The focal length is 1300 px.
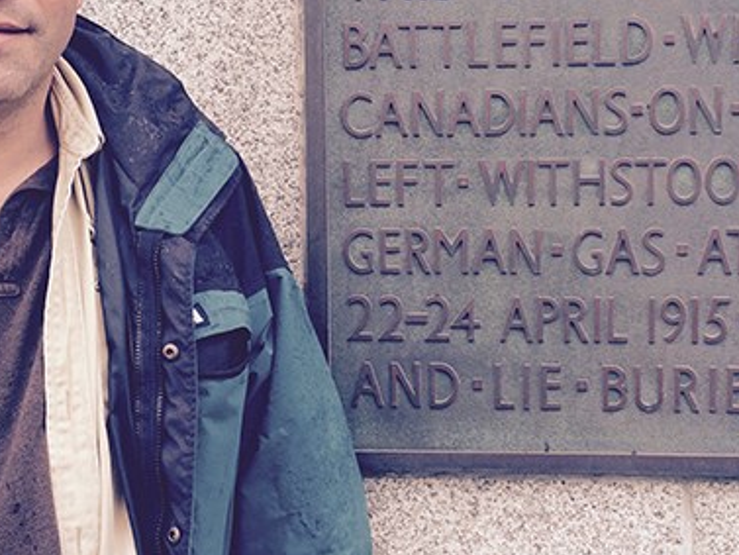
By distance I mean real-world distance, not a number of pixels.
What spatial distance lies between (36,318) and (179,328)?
223 millimetres

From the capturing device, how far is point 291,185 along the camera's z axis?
271cm

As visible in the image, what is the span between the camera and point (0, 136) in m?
2.11

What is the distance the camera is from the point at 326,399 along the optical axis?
91.5 inches

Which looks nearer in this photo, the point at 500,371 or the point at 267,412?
the point at 267,412

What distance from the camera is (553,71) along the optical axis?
261 centimetres

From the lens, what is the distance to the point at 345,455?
2351mm

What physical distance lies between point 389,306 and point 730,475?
2.52ft

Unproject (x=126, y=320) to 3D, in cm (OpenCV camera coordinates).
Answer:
(-38, 7, 205)

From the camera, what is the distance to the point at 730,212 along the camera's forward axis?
2587 millimetres

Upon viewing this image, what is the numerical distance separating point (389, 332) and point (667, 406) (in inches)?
23.0

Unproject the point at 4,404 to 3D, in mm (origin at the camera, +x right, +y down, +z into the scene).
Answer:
(-556, 193, 1997)

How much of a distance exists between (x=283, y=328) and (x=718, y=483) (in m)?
1.01

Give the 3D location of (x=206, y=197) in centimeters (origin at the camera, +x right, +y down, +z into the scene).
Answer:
(-27, -13, 212)

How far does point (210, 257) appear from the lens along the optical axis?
212 centimetres

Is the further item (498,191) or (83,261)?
(498,191)

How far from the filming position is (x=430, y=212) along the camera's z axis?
2650 mm

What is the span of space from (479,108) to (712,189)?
19.4 inches

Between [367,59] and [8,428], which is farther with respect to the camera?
[367,59]

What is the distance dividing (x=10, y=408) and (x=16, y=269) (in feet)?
0.70

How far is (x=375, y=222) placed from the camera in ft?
8.76
